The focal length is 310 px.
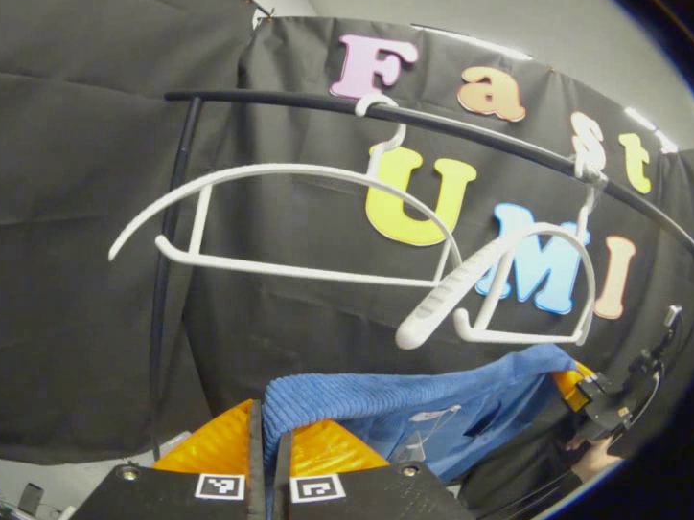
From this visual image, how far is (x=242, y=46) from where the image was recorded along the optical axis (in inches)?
33.73

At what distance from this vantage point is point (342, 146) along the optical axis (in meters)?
0.919

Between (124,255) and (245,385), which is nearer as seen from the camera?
(124,255)

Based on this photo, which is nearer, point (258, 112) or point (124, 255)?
point (124, 255)

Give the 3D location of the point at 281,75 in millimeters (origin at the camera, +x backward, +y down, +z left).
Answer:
(-893, -750, 189)

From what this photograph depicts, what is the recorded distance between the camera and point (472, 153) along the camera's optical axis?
34.10 inches

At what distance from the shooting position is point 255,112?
879mm

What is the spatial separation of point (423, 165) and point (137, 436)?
146.9cm

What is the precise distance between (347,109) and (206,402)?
48.28 inches

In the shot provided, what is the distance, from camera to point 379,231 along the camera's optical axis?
3.006 feet

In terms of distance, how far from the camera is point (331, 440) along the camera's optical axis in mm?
99

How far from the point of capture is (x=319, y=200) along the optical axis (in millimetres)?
920

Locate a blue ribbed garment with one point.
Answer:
(396, 400)

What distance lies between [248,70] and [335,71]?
0.319m

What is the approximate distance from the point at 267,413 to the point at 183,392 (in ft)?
3.534

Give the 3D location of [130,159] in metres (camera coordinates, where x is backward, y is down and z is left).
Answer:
(-0.612, -0.303, 0.551)

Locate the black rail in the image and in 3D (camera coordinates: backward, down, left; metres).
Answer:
(467, 130), at (-0.244, -0.128, -0.119)

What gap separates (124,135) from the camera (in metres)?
0.571

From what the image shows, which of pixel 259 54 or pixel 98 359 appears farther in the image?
pixel 259 54
